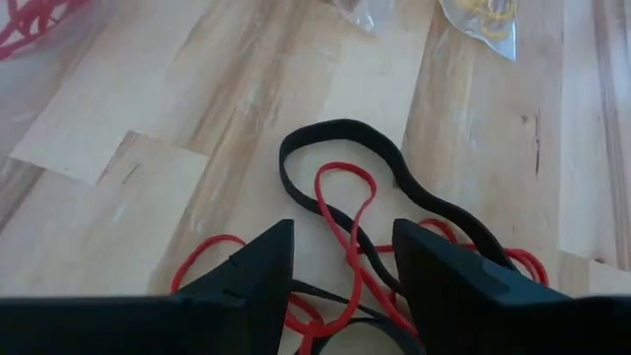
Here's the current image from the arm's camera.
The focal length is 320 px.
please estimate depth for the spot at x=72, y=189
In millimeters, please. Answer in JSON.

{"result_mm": 145}

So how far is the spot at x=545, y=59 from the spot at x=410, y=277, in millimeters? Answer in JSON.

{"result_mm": 193}

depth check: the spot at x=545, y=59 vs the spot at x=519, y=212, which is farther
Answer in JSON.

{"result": "spot at x=545, y=59"}

